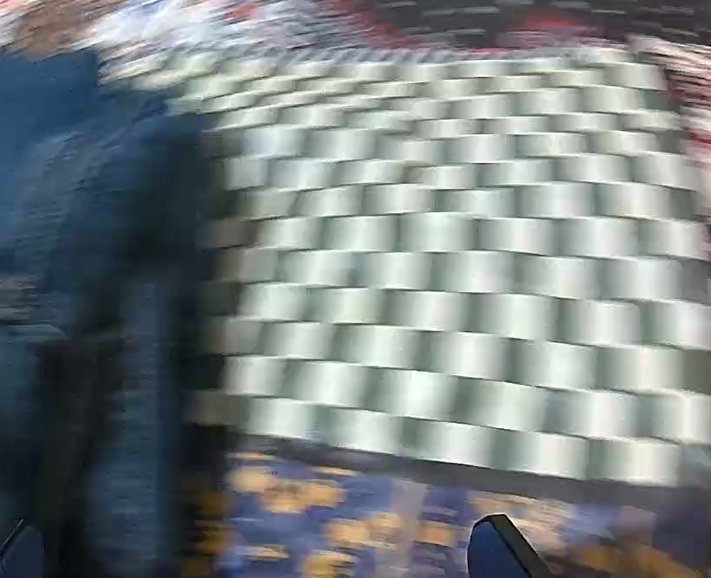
In camera coordinates, the spot at (644, 303) has a depth of 16 cm.
In camera coordinates, the spot at (371, 149) has a depth of 22 cm.
In camera coordinates, the spot at (701, 351) has a depth of 14 cm.
In camera coordinates, the spot at (254, 44) has a depth of 27 cm.
